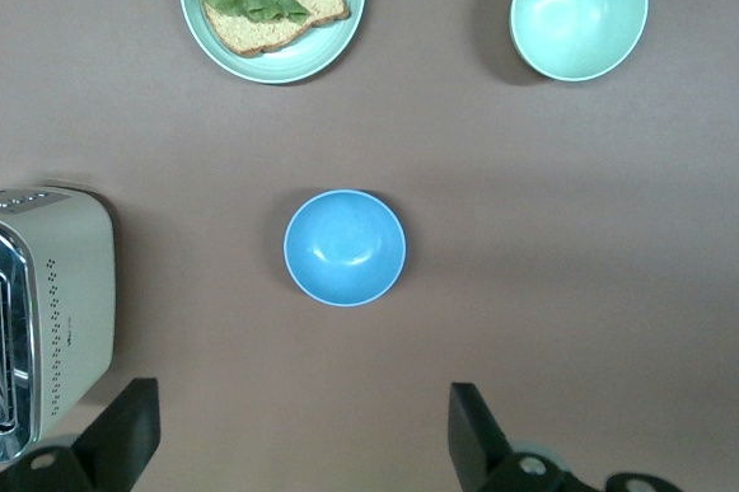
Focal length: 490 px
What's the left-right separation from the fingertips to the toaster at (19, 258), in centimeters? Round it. left by 27 cm
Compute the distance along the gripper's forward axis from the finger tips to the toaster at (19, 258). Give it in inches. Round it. 11 in
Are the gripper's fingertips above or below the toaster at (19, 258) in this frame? below
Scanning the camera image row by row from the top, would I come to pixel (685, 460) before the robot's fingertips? no
